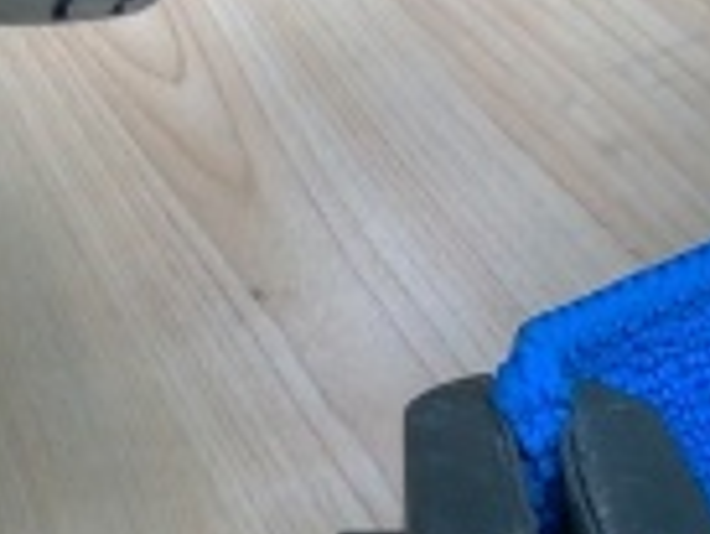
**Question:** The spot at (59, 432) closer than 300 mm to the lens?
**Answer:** yes

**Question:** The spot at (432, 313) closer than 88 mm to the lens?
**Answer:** no

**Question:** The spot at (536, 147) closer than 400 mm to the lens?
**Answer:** yes

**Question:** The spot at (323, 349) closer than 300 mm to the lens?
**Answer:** yes

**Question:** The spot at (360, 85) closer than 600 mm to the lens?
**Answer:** yes

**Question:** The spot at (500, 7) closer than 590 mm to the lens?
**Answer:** yes

